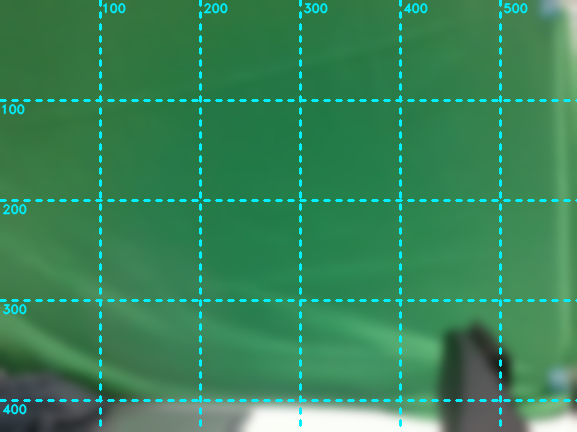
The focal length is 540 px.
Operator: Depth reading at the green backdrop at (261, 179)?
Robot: approx. 66.6 cm
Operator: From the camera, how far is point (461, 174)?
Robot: approx. 58.8 cm
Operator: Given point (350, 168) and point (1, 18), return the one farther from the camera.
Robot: point (1, 18)
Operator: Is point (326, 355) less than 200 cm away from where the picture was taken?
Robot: yes
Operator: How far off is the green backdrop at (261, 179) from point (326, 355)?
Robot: approx. 24.0 cm
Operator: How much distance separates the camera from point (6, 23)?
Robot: approx. 72.8 cm
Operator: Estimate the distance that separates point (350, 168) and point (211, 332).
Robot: approx. 29.8 cm
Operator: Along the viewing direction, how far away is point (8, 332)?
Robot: approx. 83.5 cm
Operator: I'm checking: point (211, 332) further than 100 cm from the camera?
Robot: no
